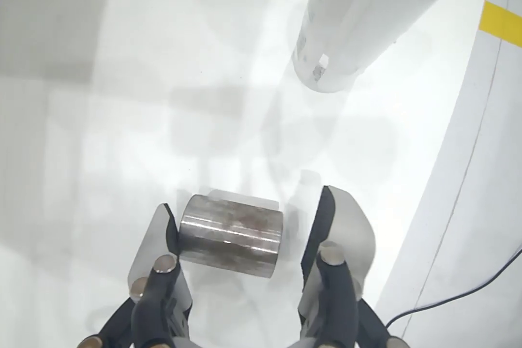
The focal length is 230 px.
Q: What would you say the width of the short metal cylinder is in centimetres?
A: About 3.4 cm.
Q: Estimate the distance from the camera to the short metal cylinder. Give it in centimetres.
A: About 11.3 cm.
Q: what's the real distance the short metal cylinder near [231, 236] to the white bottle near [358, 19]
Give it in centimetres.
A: About 9.9 cm.
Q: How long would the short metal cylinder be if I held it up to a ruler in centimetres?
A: About 4.9 cm.
